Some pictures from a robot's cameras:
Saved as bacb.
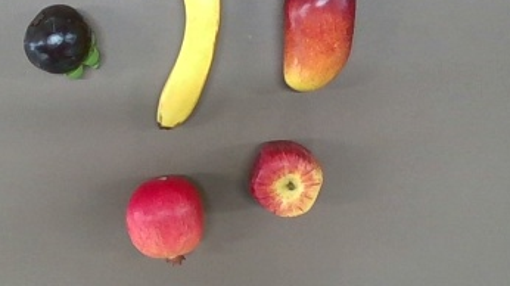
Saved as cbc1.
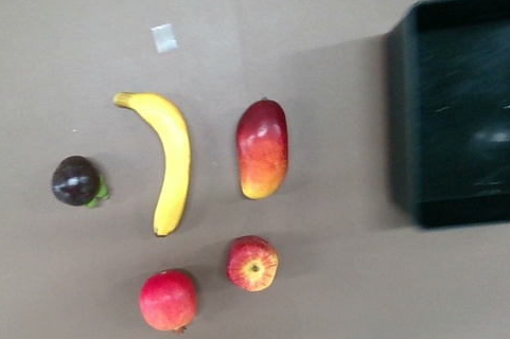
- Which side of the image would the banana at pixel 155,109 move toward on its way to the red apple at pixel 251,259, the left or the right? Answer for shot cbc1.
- right
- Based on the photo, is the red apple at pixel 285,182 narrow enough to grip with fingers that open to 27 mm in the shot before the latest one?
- no
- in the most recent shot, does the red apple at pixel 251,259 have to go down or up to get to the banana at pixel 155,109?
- up
